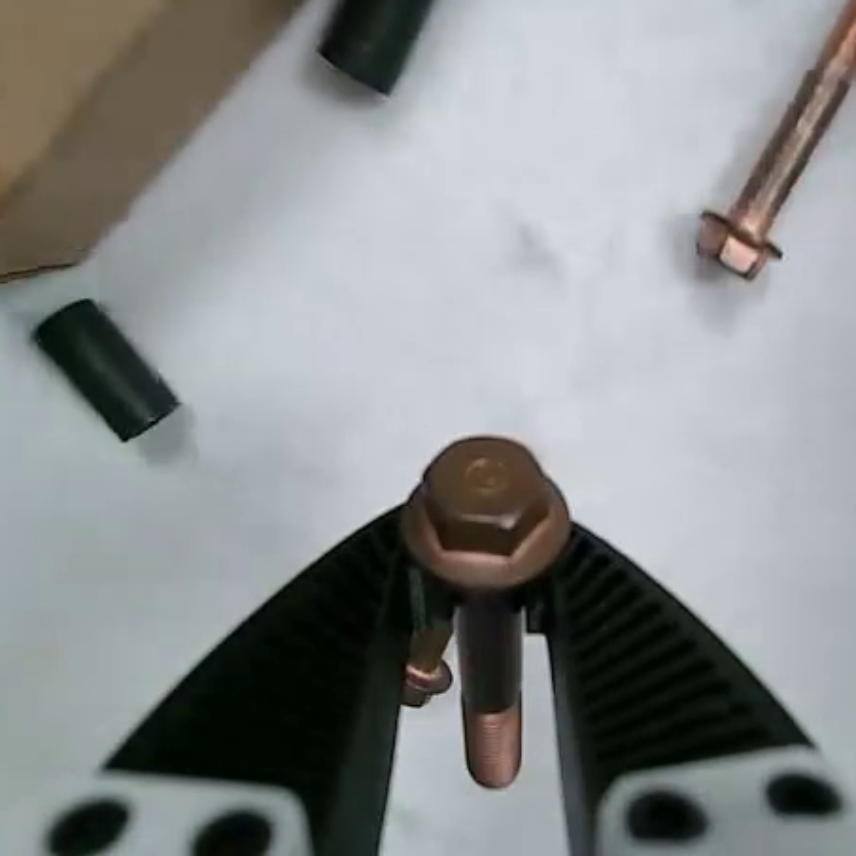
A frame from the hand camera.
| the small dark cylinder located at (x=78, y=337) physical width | 0.015 metres |
